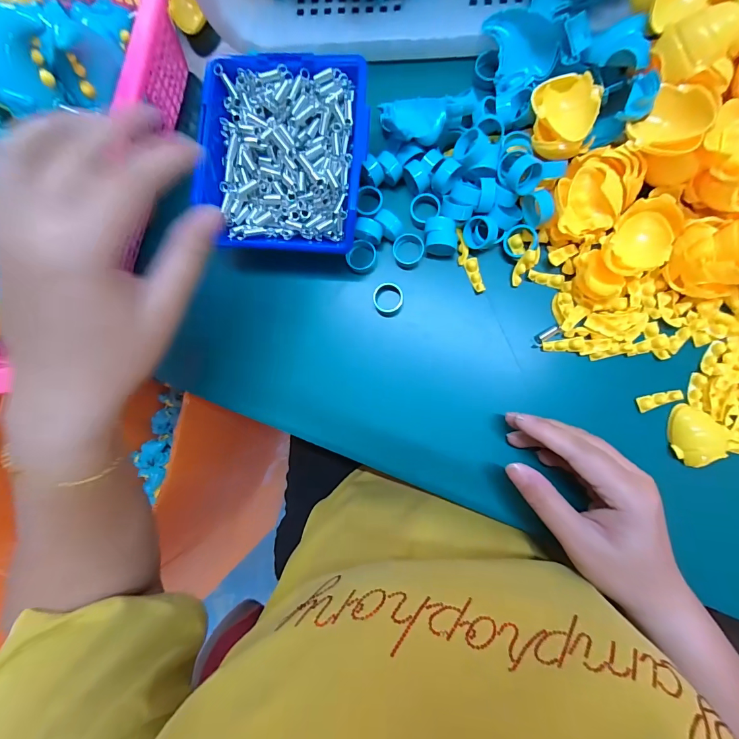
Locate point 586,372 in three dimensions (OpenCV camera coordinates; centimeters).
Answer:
(17.5, 0.2, 30.2)

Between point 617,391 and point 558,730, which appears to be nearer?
point 558,730

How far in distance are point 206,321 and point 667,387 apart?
0.366 m

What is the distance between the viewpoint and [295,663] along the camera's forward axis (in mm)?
180

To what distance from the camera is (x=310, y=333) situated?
32.9 centimetres

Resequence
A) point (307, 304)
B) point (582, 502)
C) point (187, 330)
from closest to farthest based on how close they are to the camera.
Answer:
1. point (582, 502)
2. point (187, 330)
3. point (307, 304)

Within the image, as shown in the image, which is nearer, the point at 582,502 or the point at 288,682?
the point at 288,682

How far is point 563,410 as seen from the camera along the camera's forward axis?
0.301m

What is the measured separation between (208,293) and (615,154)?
1.046 ft

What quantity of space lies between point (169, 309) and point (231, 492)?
514 mm

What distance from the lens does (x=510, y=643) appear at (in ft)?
0.648

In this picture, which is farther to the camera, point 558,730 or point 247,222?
point 247,222

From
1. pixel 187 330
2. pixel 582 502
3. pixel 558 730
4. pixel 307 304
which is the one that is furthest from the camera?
pixel 307 304

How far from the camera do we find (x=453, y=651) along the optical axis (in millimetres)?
189

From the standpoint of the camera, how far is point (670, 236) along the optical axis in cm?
27.2

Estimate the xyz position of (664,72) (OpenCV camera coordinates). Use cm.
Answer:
(19.4, -19.5, 24.7)

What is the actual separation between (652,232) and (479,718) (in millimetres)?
322

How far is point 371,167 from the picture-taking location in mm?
303

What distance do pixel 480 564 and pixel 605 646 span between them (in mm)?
78

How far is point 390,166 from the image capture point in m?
0.305

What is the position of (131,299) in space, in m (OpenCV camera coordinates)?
(-0.116, -0.034, 0.183)

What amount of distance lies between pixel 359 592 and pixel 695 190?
1.174ft

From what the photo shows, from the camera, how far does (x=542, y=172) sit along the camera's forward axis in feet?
0.933
